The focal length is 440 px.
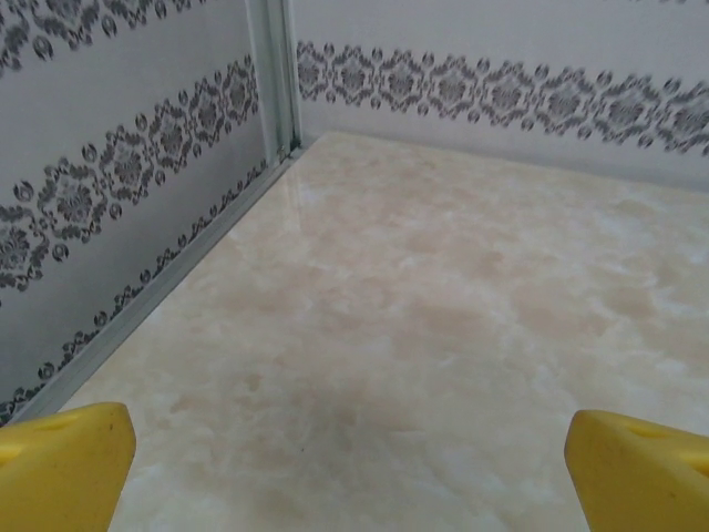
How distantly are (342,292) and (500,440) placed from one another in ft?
0.53

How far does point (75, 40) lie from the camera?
1.018ft

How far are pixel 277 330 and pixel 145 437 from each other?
4.41 inches

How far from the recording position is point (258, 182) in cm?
54.1

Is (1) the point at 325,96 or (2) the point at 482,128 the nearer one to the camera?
(2) the point at 482,128

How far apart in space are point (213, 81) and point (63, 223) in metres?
0.22

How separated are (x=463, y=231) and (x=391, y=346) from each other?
0.514 feet

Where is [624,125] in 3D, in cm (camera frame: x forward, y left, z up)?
(45.3, -29.1, 15.1)

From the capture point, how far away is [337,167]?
0.51m

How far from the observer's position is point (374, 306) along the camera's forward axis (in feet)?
1.14

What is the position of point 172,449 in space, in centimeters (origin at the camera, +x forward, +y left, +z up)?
(26.5, 10.7, -11.0)

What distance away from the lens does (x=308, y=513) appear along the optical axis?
9.30 inches

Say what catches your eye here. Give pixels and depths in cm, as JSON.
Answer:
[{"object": "table", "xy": [421, 334], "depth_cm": 32.7}]

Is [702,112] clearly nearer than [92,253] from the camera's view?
No

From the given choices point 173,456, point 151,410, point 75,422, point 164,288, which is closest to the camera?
point 75,422

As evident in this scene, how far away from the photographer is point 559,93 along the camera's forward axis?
0.46 m

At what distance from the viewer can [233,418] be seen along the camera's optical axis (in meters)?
0.28

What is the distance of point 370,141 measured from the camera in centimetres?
55.7
